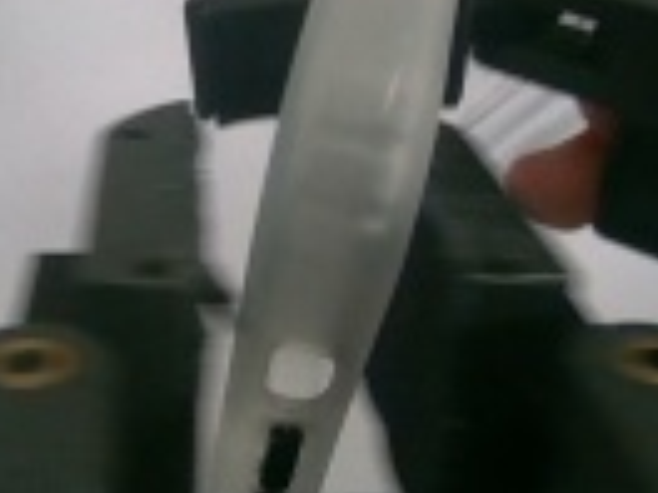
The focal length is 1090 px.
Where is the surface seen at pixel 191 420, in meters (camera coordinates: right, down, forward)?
(-0.011, 0.013, 0.083)

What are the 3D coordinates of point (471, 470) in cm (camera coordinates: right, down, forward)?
(1.0, 1.6, 8.3)

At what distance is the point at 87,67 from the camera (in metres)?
0.275

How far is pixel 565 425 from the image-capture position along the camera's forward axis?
0.258 feet

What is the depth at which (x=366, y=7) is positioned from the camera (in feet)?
0.281

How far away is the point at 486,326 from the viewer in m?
0.080

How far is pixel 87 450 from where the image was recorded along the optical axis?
2.56 inches

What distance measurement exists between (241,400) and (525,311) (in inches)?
0.94

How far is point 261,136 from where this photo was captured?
29.8 centimetres

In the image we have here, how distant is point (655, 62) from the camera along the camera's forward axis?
15.3 cm

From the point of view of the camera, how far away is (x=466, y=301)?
0.263 ft

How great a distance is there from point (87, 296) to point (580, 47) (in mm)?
95

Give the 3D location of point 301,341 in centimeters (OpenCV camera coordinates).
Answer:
(-0.3, 0.7, 8.7)

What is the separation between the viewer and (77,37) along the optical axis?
277 millimetres
